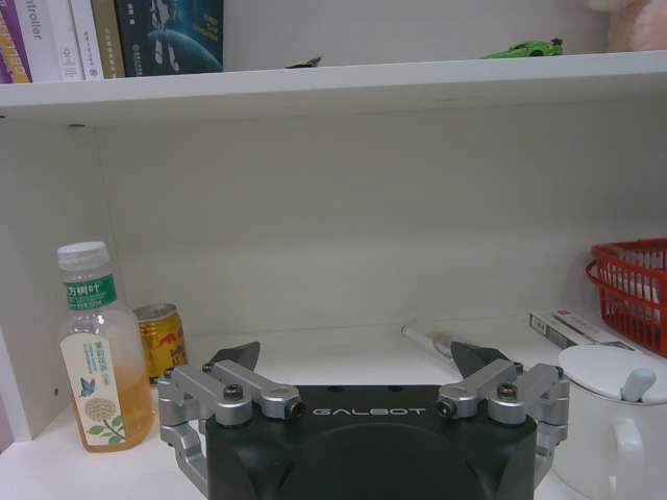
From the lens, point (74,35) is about 37.9 cm away.
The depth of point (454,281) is 64.7 cm.
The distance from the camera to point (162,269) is 62.7 cm.
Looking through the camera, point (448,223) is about 62.3 cm away.
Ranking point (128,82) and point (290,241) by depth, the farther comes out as point (290,241).
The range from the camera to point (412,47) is 55.9 cm.
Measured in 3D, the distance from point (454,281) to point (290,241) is 26.6 cm.
